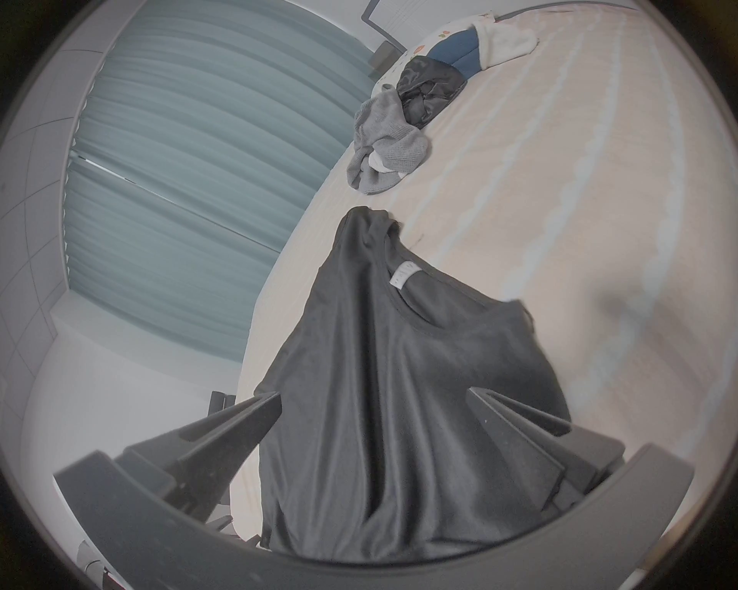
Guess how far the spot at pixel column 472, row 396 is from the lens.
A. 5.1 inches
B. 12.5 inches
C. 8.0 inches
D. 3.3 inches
D. 3.3 inches
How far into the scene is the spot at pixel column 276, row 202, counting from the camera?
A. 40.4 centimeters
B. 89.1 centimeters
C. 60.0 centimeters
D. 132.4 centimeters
D. 132.4 centimeters
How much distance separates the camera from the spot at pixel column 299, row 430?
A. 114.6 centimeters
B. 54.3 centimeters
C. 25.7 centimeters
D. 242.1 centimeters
C. 25.7 centimeters
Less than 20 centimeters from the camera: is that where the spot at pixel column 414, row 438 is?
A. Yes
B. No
A. Yes
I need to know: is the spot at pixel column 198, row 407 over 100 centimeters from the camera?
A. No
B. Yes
B. Yes
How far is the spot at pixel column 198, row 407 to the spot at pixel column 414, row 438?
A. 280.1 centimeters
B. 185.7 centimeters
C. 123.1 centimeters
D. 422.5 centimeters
A. 280.1 centimeters
